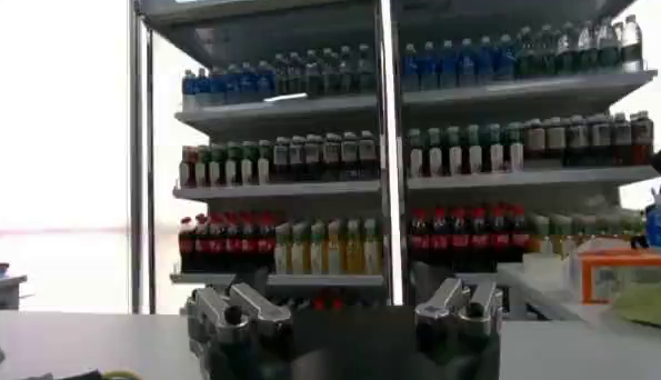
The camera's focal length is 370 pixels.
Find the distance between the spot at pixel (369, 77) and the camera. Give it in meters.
1.51 metres
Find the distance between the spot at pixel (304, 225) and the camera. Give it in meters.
1.53 metres
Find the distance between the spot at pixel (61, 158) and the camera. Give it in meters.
2.45 metres
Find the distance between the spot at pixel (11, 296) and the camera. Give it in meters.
1.24 metres
